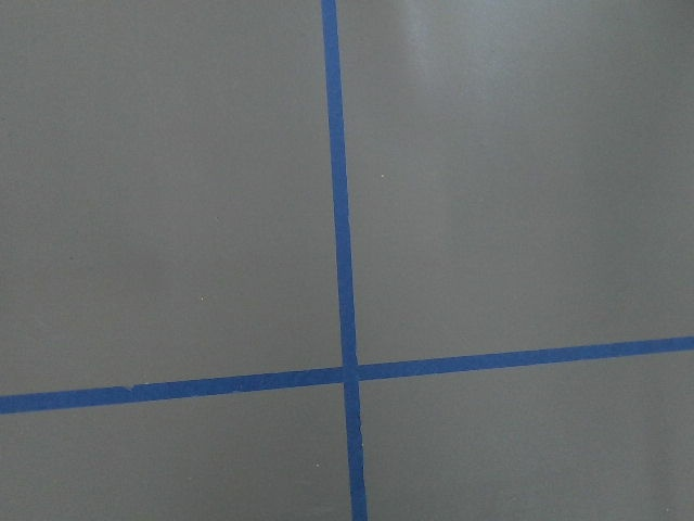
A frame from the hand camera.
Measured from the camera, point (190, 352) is 30.9 centimetres away.
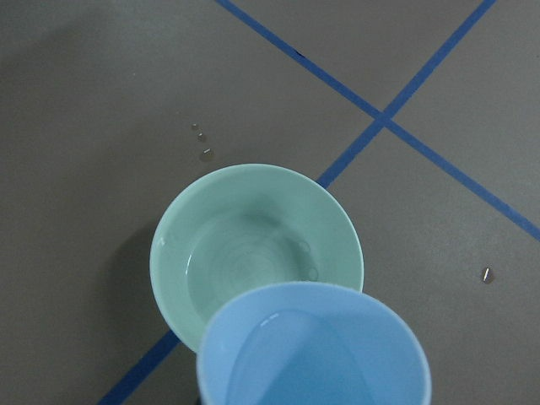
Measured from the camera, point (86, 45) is 32.1 centimetres away.
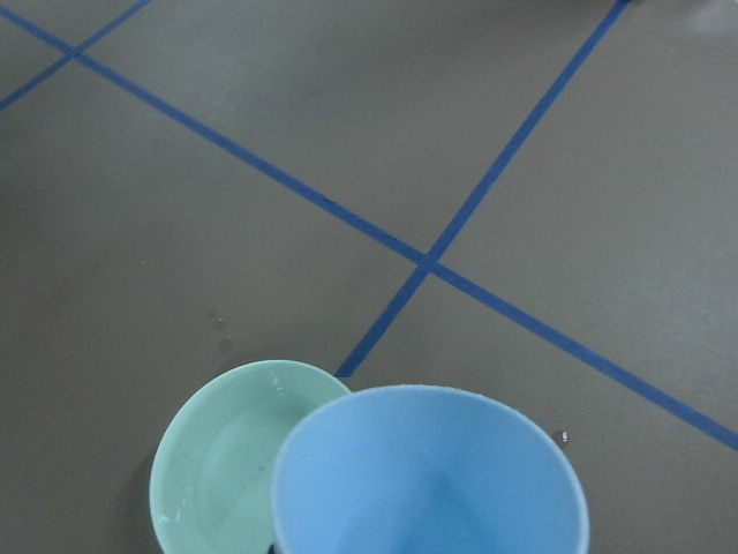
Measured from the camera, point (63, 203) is 42.5 centimetres away.
